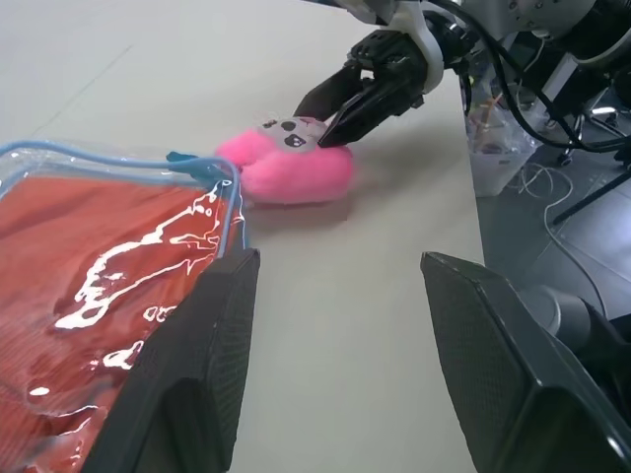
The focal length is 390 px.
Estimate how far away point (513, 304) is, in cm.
7.0
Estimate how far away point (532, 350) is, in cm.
6.1
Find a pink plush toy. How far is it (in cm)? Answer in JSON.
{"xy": [283, 165], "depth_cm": 27.5}
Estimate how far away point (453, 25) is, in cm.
29.7
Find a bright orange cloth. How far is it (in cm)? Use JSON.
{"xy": [102, 256], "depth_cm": 21.8}
